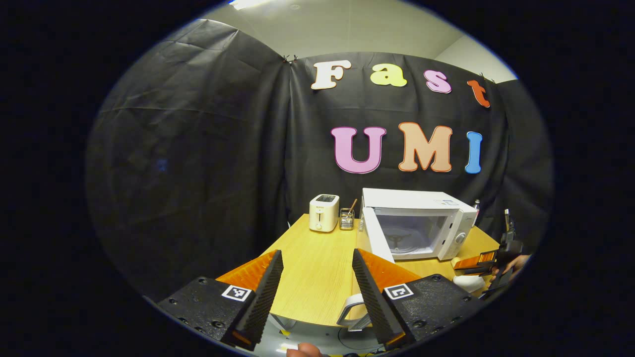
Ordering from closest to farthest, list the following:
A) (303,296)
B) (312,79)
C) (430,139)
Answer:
(303,296), (430,139), (312,79)

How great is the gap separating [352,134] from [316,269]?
2.548 feet

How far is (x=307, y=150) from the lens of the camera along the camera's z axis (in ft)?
3.052

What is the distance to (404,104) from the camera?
0.716 m

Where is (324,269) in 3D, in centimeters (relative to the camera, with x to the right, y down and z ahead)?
(2.5, 31.7, 43.3)

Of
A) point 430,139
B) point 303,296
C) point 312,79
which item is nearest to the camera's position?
point 303,296

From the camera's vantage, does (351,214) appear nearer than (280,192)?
Yes

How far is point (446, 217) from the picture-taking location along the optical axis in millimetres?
364

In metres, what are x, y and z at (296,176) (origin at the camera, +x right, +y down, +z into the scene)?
(-0.123, -0.034, 0.948)

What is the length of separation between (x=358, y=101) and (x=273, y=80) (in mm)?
547

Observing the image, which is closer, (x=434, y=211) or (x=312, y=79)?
(x=434, y=211)

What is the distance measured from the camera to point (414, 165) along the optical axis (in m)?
0.740

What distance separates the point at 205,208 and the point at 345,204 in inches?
28.55

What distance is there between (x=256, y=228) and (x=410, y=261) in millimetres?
694

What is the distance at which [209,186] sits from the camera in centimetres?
48.6

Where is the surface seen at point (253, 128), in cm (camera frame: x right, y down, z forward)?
(-30.7, -29.5, 68.5)

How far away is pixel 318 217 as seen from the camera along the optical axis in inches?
26.96

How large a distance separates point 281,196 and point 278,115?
0.555m

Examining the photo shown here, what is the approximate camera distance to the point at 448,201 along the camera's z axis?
1.403 ft

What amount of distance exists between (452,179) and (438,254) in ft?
1.789

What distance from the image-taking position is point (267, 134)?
816 mm

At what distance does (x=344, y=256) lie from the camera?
50.9cm

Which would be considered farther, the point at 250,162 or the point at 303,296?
the point at 250,162
